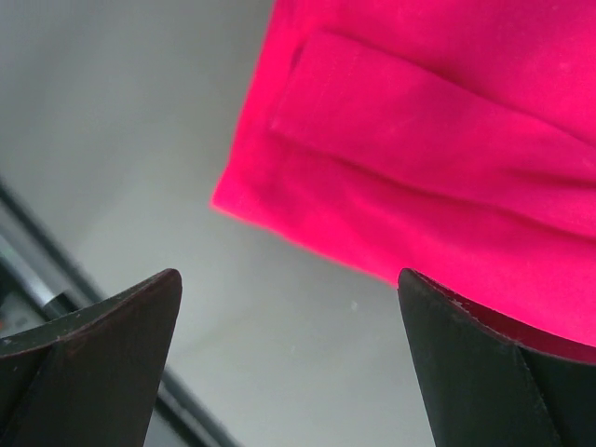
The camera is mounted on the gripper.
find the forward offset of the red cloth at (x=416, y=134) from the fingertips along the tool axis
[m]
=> 0.057 meters
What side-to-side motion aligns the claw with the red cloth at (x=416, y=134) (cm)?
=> right 5.8 centimeters
